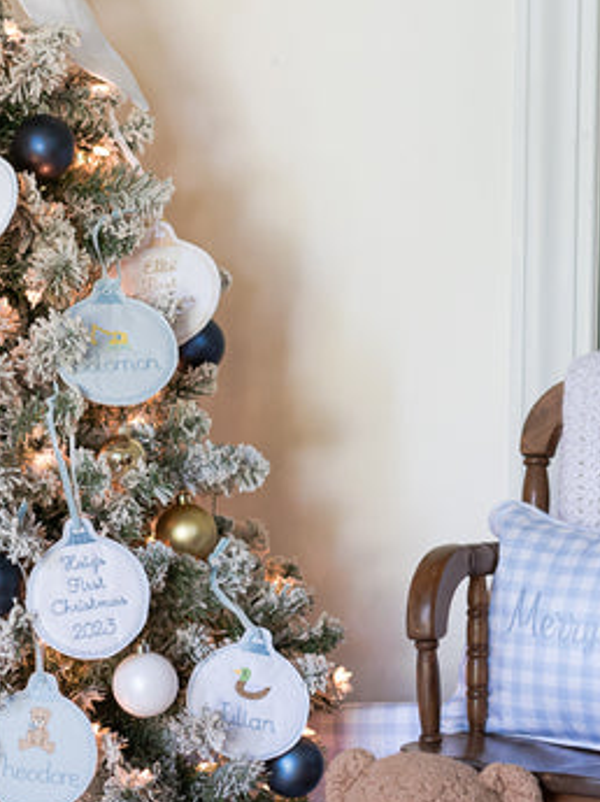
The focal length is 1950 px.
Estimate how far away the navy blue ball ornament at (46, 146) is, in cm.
210.5
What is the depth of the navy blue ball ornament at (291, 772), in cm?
208.6
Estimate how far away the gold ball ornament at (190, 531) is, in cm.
210.5
